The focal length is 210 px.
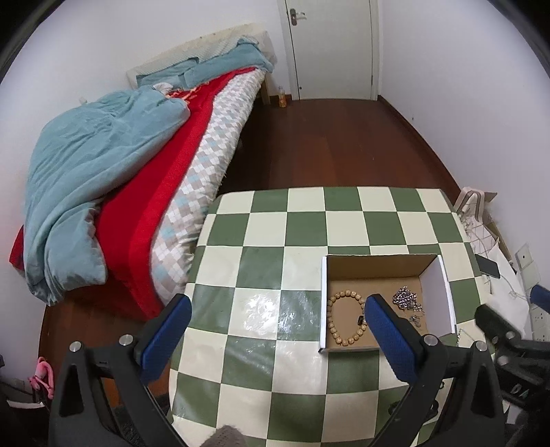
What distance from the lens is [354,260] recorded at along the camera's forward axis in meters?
0.270

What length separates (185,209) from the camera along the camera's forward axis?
0.453 meters

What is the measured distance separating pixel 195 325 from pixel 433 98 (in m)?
1.646

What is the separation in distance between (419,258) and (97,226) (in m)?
0.677

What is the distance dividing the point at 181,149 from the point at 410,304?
27.19 inches

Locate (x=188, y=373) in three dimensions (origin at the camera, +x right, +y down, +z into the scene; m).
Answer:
(-0.136, 0.217, 0.254)

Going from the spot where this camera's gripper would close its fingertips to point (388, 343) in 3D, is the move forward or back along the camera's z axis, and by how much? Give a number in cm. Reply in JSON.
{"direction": "back", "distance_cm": 5.6}

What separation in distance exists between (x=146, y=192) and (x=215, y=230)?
0.750 ft

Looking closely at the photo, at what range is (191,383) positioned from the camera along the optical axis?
244 millimetres

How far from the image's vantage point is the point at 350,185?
41.55 inches

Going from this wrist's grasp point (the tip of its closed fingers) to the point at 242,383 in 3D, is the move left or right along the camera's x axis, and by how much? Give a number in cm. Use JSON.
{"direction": "left", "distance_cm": 4.9}

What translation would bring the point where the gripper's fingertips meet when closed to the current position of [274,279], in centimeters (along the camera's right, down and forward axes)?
(-0.4, 3.9, 20.5)

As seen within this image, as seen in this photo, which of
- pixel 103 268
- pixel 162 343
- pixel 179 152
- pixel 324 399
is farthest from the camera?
pixel 179 152

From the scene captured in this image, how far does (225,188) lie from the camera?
3.820 ft

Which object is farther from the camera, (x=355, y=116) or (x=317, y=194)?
(x=355, y=116)

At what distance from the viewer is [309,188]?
17.46 inches

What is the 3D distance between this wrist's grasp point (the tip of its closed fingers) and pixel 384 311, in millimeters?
68

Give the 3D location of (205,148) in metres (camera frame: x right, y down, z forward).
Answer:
(-0.222, -0.267, 0.597)

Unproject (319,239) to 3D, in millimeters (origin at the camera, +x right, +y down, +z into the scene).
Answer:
(76, 10, 367)

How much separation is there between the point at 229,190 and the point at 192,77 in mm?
1149

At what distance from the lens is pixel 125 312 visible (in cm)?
51.1

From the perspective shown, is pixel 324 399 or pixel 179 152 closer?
pixel 324 399

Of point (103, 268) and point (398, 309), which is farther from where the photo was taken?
point (103, 268)

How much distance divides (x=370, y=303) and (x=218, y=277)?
295 mm

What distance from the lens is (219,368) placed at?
0.848 ft

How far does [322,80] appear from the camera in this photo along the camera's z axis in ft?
5.510

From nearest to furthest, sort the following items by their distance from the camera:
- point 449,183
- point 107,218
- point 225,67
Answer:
point 107,218, point 449,183, point 225,67
